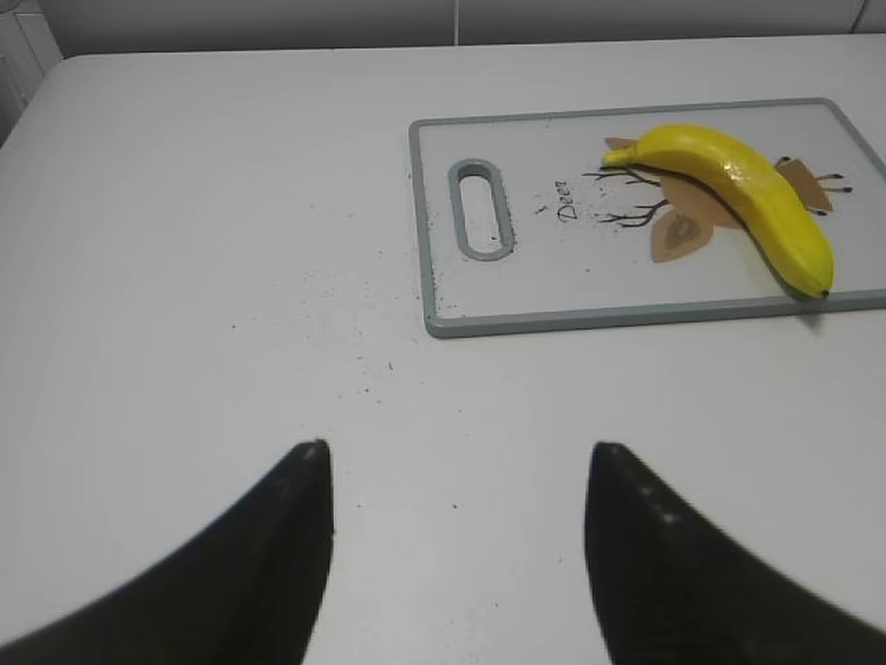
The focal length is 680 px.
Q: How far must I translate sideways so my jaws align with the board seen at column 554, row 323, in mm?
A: Right 65 millimetres.
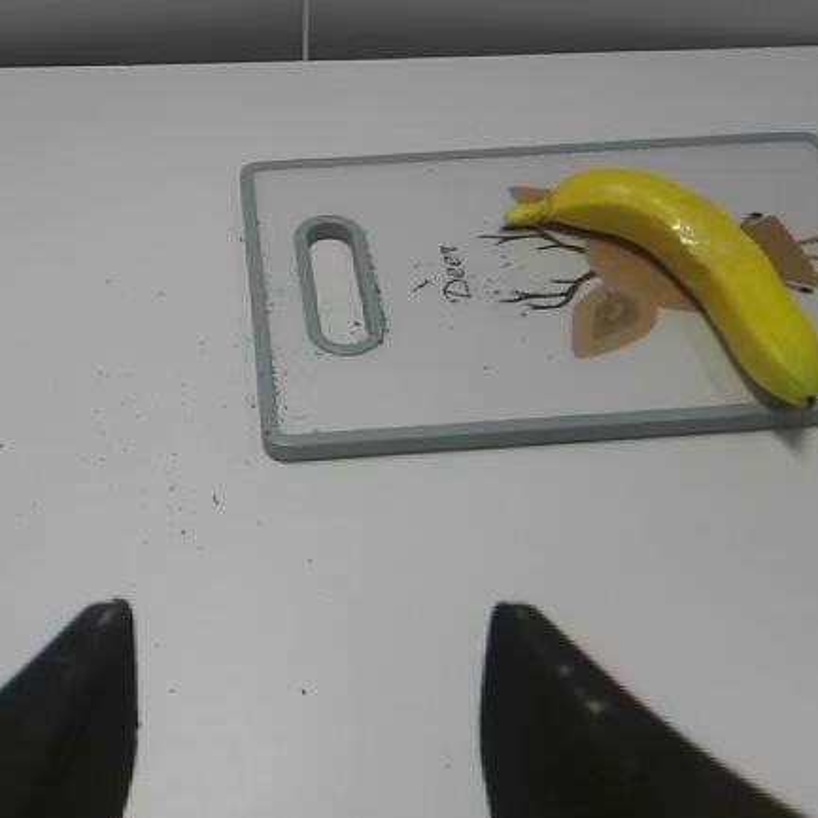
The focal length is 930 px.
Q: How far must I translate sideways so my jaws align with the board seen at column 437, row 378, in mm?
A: Right 67 millimetres.
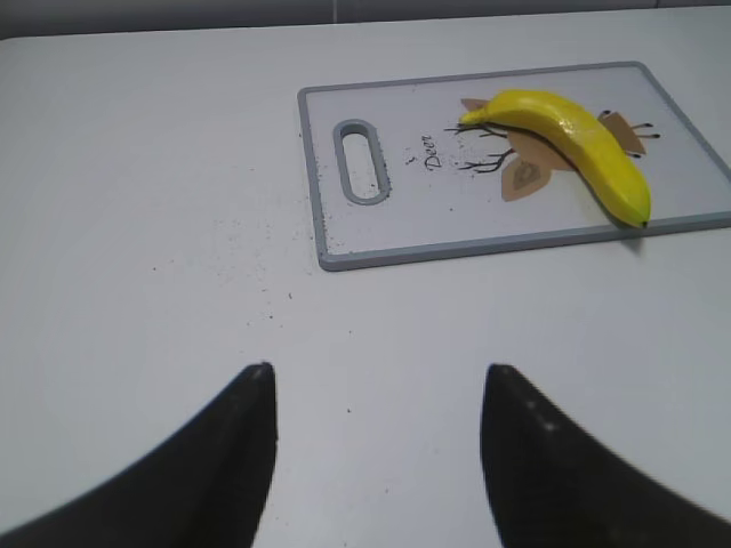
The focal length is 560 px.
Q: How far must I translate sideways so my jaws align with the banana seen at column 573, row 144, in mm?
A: Right 168 millimetres.
